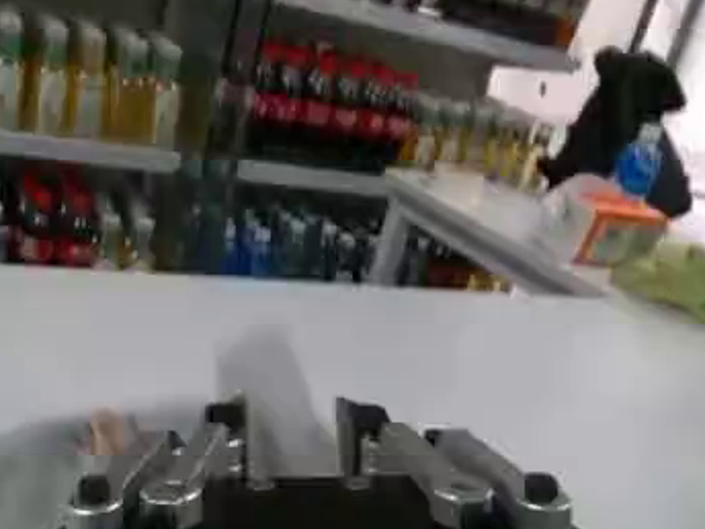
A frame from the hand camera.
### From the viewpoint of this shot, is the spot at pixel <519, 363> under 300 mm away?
No

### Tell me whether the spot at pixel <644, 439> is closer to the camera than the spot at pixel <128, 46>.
Yes

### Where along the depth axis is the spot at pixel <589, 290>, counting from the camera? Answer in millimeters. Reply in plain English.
About 964 mm.

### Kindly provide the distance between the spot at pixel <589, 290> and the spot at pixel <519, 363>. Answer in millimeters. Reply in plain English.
It's about 388 mm.

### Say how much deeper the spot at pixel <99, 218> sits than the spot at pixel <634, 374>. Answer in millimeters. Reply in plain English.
About 611 mm.

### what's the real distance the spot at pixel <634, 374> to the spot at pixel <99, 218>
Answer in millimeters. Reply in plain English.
Around 999 mm, point to point.

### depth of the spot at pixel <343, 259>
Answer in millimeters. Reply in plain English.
Close to 1592 mm.

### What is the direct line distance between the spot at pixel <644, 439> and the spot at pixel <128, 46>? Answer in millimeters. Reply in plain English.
Somewhere around 1055 mm.

